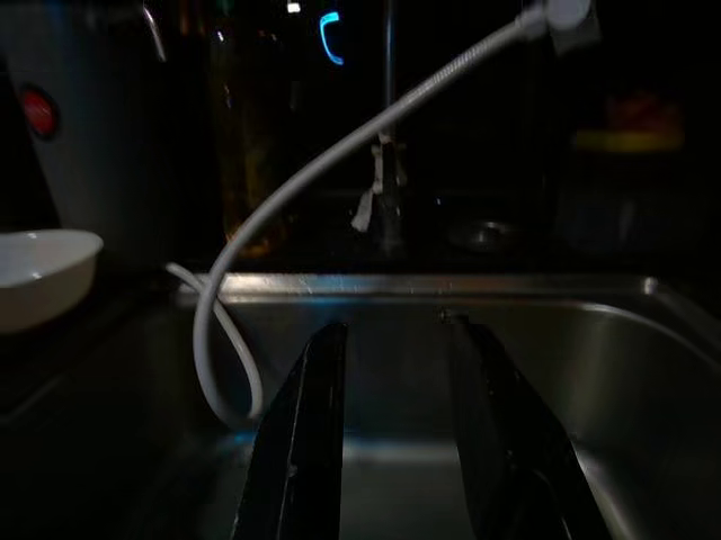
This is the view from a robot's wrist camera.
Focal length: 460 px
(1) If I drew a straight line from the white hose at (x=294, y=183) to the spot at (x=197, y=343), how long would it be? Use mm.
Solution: Just about 142 mm.
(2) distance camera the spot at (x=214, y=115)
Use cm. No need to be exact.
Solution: Somewhere near 46 cm.
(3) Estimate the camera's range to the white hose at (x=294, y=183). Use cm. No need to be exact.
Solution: 36 cm or so.
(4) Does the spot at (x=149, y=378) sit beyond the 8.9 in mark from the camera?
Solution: Yes
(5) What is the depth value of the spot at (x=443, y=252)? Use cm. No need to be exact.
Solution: Close to 49 cm.
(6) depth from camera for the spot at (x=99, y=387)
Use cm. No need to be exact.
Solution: That's 39 cm.
